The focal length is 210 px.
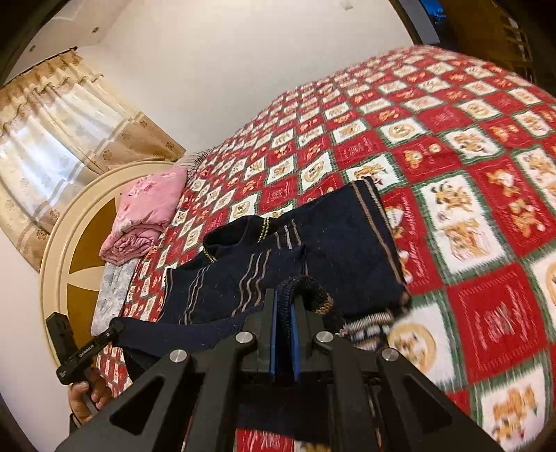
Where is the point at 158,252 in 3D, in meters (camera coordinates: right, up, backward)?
(-0.470, -0.050, -0.730)

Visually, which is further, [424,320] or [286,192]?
[286,192]

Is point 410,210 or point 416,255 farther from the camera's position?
point 410,210

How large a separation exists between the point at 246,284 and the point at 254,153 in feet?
1.74

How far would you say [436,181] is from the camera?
222 millimetres

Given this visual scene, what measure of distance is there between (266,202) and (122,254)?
2.909ft

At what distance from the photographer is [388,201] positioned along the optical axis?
10.18 inches

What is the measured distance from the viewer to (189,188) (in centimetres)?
103.1

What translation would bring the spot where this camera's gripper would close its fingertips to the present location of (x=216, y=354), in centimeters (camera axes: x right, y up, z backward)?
(-2.4, -0.5, 6.2)

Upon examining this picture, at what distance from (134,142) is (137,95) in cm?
65.1

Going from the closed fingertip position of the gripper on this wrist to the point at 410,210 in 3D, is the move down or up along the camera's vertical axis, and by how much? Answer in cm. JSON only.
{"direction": "up", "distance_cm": 7.3}

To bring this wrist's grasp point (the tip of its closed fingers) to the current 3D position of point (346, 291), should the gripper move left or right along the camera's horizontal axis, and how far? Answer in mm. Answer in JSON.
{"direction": "right", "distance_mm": 67}

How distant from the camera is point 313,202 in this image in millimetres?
322

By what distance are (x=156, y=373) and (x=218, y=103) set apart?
206.7cm

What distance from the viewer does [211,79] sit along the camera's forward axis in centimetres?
143.2

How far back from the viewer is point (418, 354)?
0.462 feet

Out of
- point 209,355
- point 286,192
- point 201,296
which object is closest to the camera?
point 209,355

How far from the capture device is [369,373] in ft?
0.20

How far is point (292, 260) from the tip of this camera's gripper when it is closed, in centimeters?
16.2

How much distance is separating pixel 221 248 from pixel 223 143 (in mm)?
1064

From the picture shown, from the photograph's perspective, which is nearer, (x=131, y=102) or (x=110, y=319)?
(x=110, y=319)

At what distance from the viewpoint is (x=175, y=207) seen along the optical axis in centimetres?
94.0

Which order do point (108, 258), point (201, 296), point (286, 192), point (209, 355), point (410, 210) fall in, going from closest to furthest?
point (209, 355) → point (410, 210) → point (201, 296) → point (286, 192) → point (108, 258)

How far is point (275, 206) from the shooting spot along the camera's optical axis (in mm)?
433

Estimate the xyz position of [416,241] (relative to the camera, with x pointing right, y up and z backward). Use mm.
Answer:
(154, -3, -207)

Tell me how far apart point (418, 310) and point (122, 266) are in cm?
124.6

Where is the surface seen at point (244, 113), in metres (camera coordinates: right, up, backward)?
(-0.327, 1.155, -1.699)
